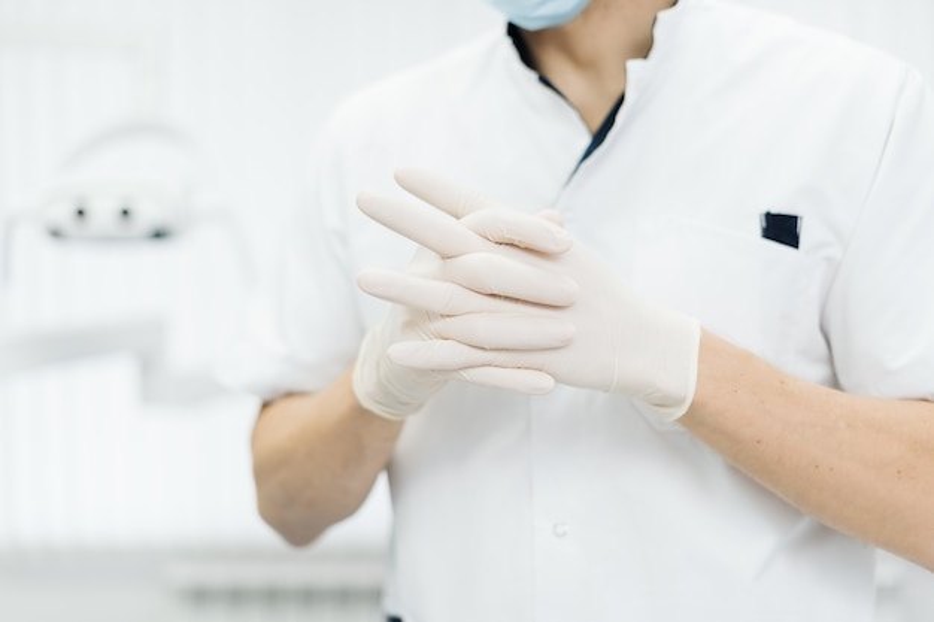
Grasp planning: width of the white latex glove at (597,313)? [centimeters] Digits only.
8

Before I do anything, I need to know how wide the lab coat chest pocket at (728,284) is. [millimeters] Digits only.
123

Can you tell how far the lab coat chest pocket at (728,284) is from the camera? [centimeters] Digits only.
107

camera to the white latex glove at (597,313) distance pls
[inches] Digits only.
40

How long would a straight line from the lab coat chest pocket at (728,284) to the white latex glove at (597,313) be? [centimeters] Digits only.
11

